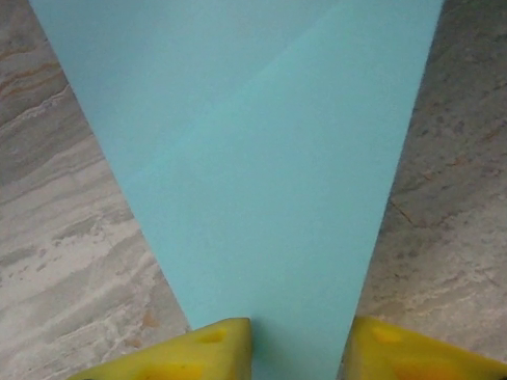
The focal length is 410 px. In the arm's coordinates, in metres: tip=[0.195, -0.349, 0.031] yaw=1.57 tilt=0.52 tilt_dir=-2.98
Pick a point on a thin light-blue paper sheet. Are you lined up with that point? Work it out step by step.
Thin light-blue paper sheet: at (244, 71)
Where the gripper would land: (295, 339)
Offset right in the picture ≈ -0.012 m
Offset up in the picture ≈ 0.064 m
Picture right, in the arm's axes = (cos(yaw), sin(yaw)) = (cos(1.57), sin(1.57)) = (0.001, 1.000)
Picture up, in the arm's axes = (-sin(yaw), cos(yaw)) = (-1.000, 0.001)
Move = offset right · picture right + offset up · picture up = -0.012 · (0.001, 1.000) + 0.064 · (-1.000, 0.001) = (-0.064, -0.012) m
Goal = tip + move = (0.195, -0.349) + (-0.064, -0.012) = (0.131, -0.361) m
Distance to move = √((-0.064)² + (-0.012)²) = 0.065 m
Lined up (within 0.02 m)? 0.065 ≥ 0.02, so no
